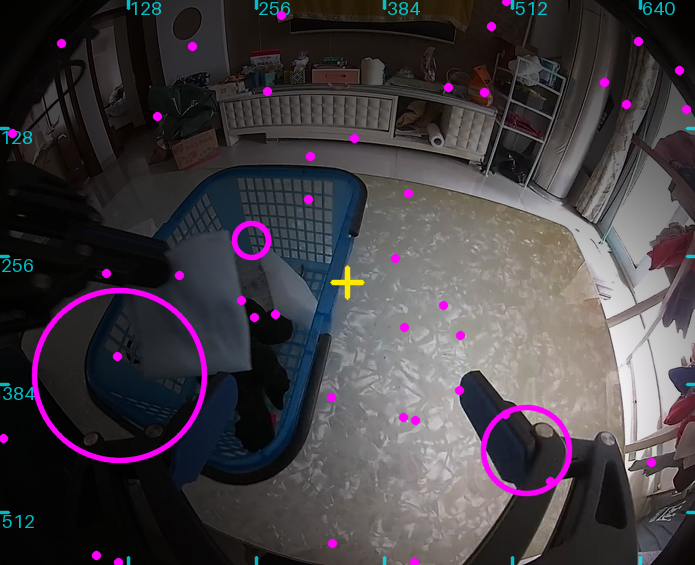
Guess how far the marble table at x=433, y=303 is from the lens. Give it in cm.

31.4

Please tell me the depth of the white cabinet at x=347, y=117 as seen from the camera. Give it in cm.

129.2

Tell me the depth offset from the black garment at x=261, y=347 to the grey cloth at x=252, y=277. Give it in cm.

13.0

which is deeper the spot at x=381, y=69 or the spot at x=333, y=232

spot at x=381, y=69

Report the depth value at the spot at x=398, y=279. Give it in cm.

33.2

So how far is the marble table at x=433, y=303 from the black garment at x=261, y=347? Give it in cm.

21.4

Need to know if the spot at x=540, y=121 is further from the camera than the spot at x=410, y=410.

Yes

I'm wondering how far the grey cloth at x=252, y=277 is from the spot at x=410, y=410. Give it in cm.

23.4

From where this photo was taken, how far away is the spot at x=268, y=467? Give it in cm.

10.2

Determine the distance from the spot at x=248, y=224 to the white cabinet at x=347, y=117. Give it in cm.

137.6

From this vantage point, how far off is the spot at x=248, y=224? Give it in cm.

29.8

